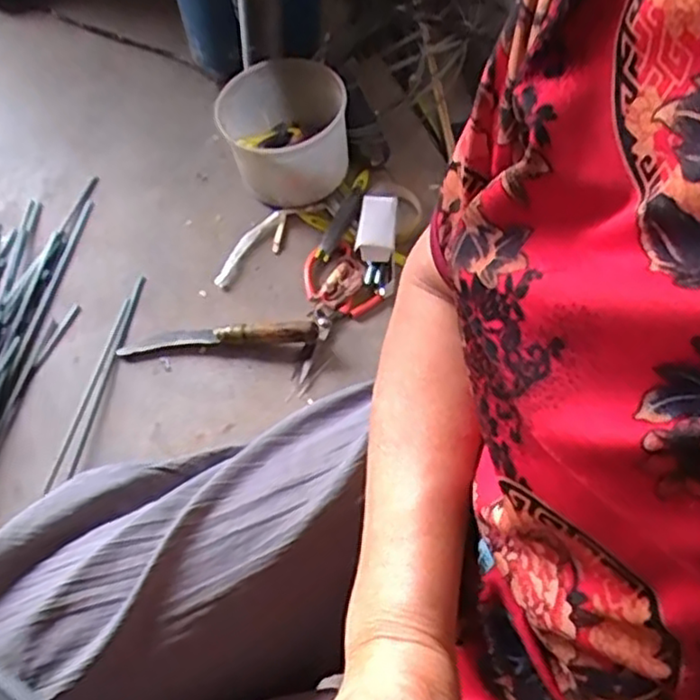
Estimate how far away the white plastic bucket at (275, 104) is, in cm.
95.3
